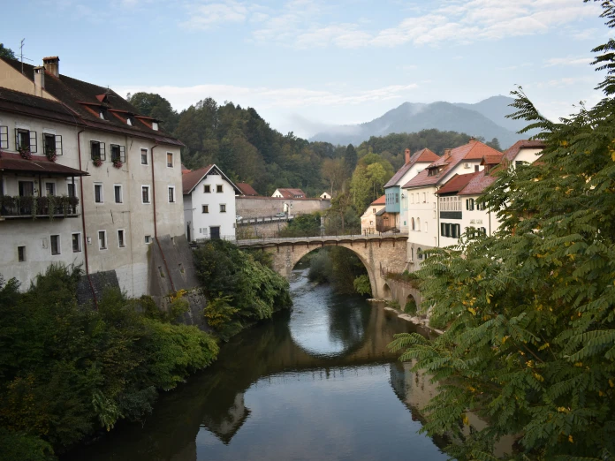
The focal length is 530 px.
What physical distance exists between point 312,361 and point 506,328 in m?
21.9

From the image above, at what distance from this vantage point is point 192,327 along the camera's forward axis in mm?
26550

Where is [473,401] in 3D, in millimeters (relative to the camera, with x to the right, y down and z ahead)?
(2635, 2720, 8367)

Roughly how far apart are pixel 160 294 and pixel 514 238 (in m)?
24.0

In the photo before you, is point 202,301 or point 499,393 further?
point 202,301

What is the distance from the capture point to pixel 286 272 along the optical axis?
4192 cm

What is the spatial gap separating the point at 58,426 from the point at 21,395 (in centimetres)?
145

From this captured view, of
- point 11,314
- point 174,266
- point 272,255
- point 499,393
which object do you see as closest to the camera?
point 499,393

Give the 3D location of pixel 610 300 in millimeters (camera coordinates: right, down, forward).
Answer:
(3616, 840, 6276)

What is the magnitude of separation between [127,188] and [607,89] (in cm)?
2502

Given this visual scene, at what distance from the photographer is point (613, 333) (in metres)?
6.00

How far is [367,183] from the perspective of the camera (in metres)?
69.1

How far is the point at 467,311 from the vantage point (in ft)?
28.9

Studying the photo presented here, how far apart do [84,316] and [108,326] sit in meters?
1.47

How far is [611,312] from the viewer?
6595 millimetres

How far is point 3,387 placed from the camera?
1577cm

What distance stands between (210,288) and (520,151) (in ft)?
64.7

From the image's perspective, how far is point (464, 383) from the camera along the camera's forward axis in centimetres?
865

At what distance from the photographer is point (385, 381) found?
25056mm

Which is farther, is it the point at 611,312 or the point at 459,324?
the point at 459,324

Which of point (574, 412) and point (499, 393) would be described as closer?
point (574, 412)

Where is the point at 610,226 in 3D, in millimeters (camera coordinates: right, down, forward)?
(4647, -60, 8066)

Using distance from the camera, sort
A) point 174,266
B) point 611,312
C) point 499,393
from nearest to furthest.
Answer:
point 611,312
point 499,393
point 174,266
